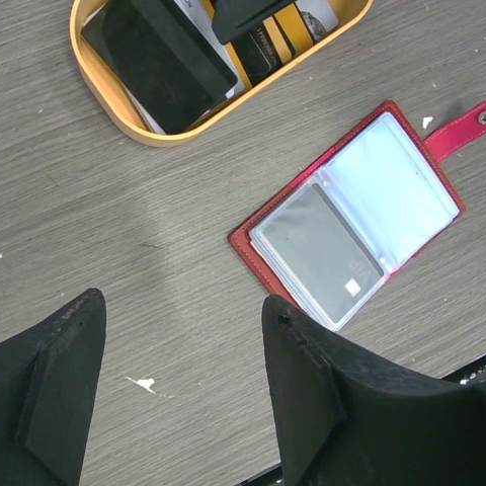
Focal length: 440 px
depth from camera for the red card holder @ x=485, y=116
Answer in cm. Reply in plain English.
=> It's 30.5 centimetres away.
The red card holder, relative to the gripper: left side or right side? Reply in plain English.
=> For the red card holder, it's right.
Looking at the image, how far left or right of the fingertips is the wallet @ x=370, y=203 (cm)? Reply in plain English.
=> 13.1 centimetres to the right, more or less.
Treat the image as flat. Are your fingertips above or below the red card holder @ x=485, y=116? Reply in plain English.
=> The fingertips appear below the red card holder @ x=485, y=116 in the image.
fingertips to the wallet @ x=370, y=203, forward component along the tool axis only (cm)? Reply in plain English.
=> Around 14.1 centimetres forward.
